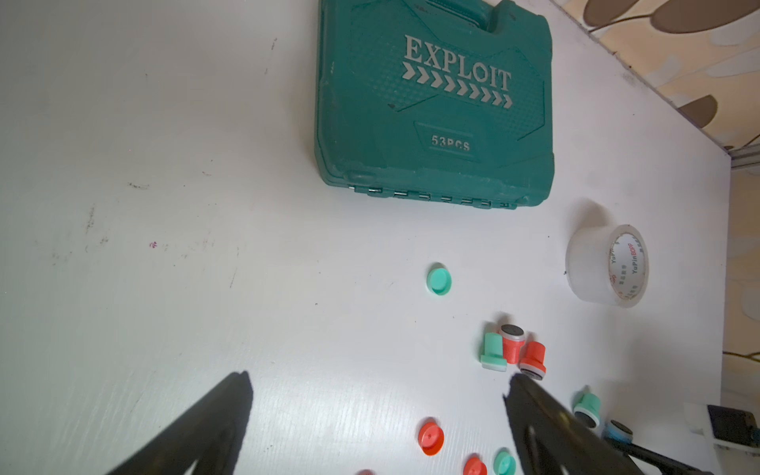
Operator: The green case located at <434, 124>: nearer than 39 centimetres to the end effector's fingertips? Yes or no?
Robot: yes
Operator: How far do the fingertips need to slide left or right to match up with the teal cap located at <439, 278>? Answer in a sentence.
Robot: For the fingers to line up with the teal cap located at <439, 278>, the hand should shift 6.4 centimetres right.
Operator: My fingers vs the red cap located at <431, 434>: how far apart, left to right? Answer in a sentence.
Robot: In the left-right direction, the red cap located at <431, 434> is displaced from the claw by 5.3 centimetres right.
Operator: 20 centimetres forward along the gripper axis — would that still leave it short of the red cap located at <431, 434>? Yes or no?
Robot: no
Operator: In the camera on the hand, the red cap located at <431, 434> is how much up or down from the gripper center line? Answer in a sentence.
Robot: To line the gripper up with the red cap located at <431, 434> in its own frame, it must move 20.1 centimetres down.
Operator: Would the hand remain short of the teal cap located at <439, 278> following a 40 centimetres forward move along its axis? Yes or no?
Robot: no
